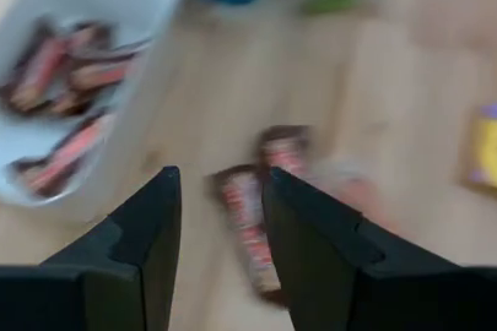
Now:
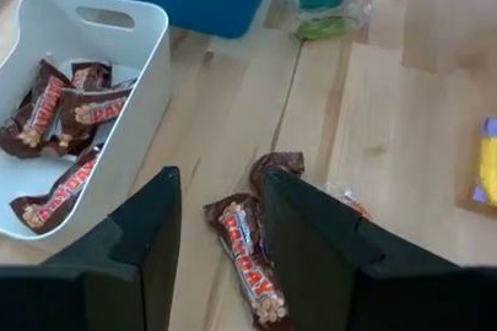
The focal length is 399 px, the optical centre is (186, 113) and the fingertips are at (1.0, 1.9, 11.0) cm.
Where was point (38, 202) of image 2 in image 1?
[38, 166]
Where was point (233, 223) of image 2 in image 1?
[236, 195]
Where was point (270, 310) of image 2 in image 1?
[270, 280]
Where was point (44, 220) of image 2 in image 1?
[44, 184]
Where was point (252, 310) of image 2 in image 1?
[253, 281]
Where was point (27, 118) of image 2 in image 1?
[25, 78]
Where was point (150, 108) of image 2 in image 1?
[157, 76]
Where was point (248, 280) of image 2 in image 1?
[250, 250]
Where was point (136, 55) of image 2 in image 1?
[142, 18]
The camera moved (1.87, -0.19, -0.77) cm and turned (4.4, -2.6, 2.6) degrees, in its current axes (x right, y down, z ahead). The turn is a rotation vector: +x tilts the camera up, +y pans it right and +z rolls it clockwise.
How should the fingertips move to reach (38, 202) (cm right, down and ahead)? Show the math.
In image 1: (38, 166)
Lens distortion: small
Without the rotation = (38, 166) rotated by (-4.4, 2.6, -2.6) degrees = (60, 203)
Parallax in x = 60 - 38 = 22 px
Pixels from centre = 60 - 186 = -126 px
Depth = (focal length * move right - pixels from centre * move ahead) / parallax = (399 * 1.87 - (-126) * (-0.77)) / 22 = (746.13 - 97.02) / 22 = 649.11 / 22 = 29.5 cm
Right of the camera = (x - centre x) * depth / focal length = (38 - 186) * 29.5 / 399 = -10.9 cm
Down from the camera = (y - centre y) * depth / focal length = (202 - 113) * 29.5 / 399 = 6.6 cm
Offset = (right, down, depth) - fingertips = (-10.9, 6.6, 29.5) - (1.0, 1.9, 11.0) = (-11.9, 4.7, 18.5) cm
Between the fingers? no
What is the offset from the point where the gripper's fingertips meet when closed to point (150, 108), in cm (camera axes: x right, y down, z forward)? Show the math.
In image 1: (157, 76)
Lens distortion: small
Without the rotation = (157, 76) rotated by (-4.4, 2.6, -2.6) degrees = (174, 108)
Parallax in x = 174 - 150 = 24 px
Pixels from centre = 174 - 186 = -12 px
Depth = (focal length * move right - pixels from centre * move ahead) / parallax = (399 * 1.87 - (-12) * (-0.77)) / 24 = (746.13 - 9.24) / 24 = 736.89 / 24 = 30.7 cm
Right of the camera = (x - centre x) * depth / focal length = (150 - 186) * 30.7 / 399 = -2.8 cm
Down from the camera = (y - centre y) * depth / focal length = (108 - 113) * 30.7 / 399 = -0.4 cm
Offset = (right, down, depth) - fingertips = (-2.8, -0.4, 30.7) - (1.0, 1.9, 11.0) = (-3.8, -2.3, 19.7) cm
Between the fingers? no
